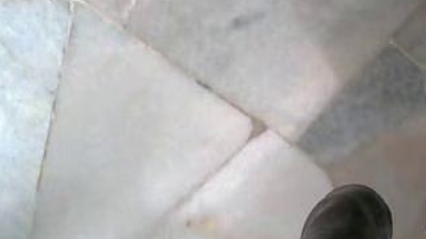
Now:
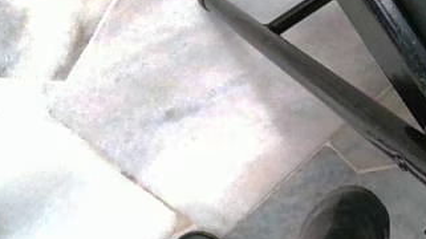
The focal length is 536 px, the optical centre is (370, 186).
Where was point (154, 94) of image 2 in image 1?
[220, 3]
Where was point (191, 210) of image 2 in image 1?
[266, 115]
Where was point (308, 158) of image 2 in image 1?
[374, 57]
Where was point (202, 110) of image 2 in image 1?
[267, 16]
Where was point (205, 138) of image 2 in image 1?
[272, 43]
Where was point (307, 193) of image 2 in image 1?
[374, 92]
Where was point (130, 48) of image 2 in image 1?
out of view
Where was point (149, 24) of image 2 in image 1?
out of view
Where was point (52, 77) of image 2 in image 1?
out of view
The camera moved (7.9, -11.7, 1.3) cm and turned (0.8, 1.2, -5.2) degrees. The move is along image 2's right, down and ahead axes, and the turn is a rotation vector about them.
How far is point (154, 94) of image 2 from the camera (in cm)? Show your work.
In image 1: (220, 3)
Lens distortion: small
With the camera's turn undone = (220, 3) rotated by (-0.8, -1.2, 5.2) degrees = (226, -3)
Shift in y = -3 - 94 = -97 px
Pixels from centre = -3 - 186 = -189 px
Depth = (focal length · move down - pixels from centre · move ahead) / shift = (536 · (-11.7) - (-189) · 1.3) / (-97) = (-6271.2 - (-245.7)) / (-97) = -6025.5 / (-97) = 62.1 cm
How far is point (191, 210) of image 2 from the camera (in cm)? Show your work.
In image 1: (266, 115)
Lens distortion: small
With the camera's turn undone = (266, 115) rotated by (-0.8, -1.2, 5.2) degrees = (261, 113)
Shift in y = 113 - 210 = -97 px
Pixels from centre = 113 - 186 = -73 px
Depth = (focal length · move down - pixels from centre · move ahead) / shift = (536 · (-11.7) - (-73) · 1.3) / (-97) = (-6271.2 - (-94.9)) / (-97) = -6176.3 / (-97) = 63.7 cm
